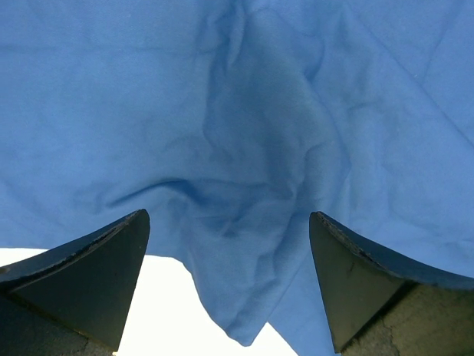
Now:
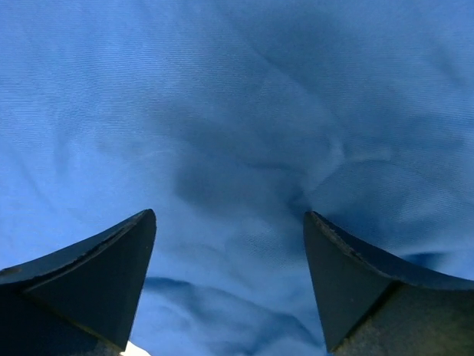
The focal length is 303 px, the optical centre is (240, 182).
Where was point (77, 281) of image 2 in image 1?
on the gripper
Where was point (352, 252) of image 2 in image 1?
on the gripper
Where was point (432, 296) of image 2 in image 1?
on the gripper
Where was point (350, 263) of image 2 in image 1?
on the gripper
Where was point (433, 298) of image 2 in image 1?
on the gripper
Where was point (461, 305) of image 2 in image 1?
on the gripper
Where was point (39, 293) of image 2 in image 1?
on the gripper
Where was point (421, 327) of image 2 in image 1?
on the gripper
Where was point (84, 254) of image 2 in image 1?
on the gripper
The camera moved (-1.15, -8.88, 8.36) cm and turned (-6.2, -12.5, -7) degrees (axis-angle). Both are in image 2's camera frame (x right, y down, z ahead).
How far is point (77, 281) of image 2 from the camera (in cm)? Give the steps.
In image 1: it moves with the camera, so can't triangulate
Estimated depth: about 7.9 cm
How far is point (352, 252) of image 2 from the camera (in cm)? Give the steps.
In image 1: it moves with the camera, so can't triangulate
Estimated depth: about 9.2 cm
